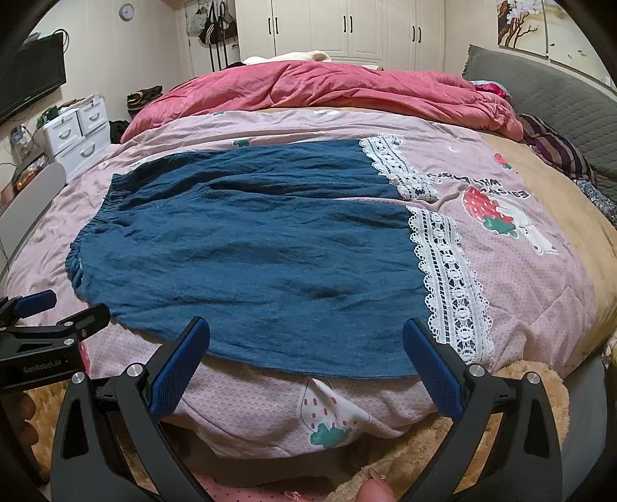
Work out how far the spot at (485, 187) is from the camera's viewpoint.

32.0 centimetres

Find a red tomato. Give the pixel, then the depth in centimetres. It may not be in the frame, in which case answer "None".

None

Find the red quilt and give the pixel. It may not be in the frame, in which case answer "None".

(328, 92)

